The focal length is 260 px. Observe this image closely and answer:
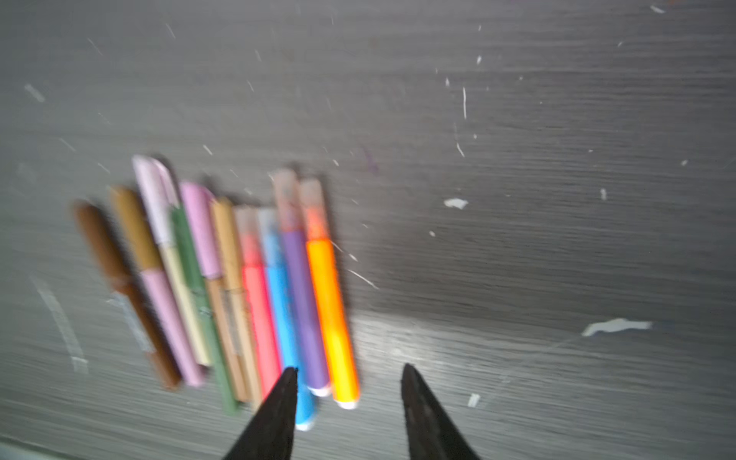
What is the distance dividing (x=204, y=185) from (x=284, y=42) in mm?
105

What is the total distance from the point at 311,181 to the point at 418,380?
124 mm

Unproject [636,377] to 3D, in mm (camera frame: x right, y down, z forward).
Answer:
(163, 77, 147)

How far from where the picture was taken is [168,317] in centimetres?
17.6

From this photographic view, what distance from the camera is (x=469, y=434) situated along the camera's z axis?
0.525 ft

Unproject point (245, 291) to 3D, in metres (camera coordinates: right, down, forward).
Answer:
(-0.070, 0.036, 0.166)

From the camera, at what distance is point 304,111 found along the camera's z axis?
0.554 feet

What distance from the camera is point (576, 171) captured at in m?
0.149

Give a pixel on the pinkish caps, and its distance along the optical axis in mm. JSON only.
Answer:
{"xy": [285, 199], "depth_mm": 163}

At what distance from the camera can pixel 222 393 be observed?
17.3 centimetres

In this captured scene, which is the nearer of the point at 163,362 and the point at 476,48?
the point at 476,48

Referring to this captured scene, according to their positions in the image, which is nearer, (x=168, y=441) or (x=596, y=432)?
(x=596, y=432)

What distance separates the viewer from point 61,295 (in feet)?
0.647

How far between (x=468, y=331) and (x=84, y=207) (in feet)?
0.895

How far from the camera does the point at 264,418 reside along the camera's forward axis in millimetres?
68

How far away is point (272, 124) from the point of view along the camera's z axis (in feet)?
0.564

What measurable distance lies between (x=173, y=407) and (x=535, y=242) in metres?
0.266

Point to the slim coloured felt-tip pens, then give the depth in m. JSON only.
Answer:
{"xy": [303, 303], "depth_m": 0.160}

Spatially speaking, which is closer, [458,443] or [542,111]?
[458,443]
